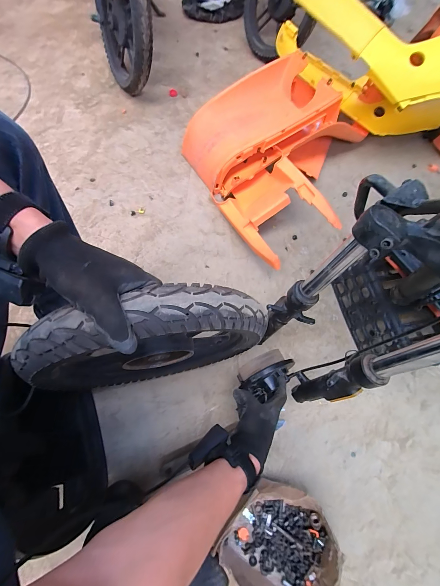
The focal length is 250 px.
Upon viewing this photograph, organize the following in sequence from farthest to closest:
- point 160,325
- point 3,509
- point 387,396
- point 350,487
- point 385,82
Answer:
point 385,82, point 387,396, point 350,487, point 3,509, point 160,325

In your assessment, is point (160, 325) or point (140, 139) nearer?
point (160, 325)

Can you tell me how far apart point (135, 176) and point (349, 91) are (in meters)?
0.853

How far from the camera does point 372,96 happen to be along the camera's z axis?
91.5 cm

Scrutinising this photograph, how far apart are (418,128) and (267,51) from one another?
29.48 inches

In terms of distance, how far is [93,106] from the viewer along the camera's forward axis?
991 mm

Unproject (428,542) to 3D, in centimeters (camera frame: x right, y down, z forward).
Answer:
(42.2, 50.8, 51.1)

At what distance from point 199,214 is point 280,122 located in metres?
0.397

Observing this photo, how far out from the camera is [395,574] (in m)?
0.492

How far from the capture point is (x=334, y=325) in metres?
0.678

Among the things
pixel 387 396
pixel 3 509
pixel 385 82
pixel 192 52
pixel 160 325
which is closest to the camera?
pixel 160 325

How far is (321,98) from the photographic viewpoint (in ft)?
2.495

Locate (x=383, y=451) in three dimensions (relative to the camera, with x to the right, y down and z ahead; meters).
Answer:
(0.372, 0.362, 0.573)

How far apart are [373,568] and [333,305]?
545mm

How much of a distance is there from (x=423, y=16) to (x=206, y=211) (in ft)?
6.692

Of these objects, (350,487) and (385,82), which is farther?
(385,82)

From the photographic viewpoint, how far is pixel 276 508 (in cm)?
51.5

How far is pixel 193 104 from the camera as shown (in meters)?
1.030

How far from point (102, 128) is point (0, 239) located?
0.963 meters

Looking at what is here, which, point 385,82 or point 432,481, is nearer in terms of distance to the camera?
point 432,481

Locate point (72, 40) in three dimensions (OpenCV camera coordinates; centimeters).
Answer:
(-70.2, -120.2, 119.9)

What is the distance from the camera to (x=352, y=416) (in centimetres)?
58.8

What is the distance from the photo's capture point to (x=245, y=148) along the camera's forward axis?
0.746 metres
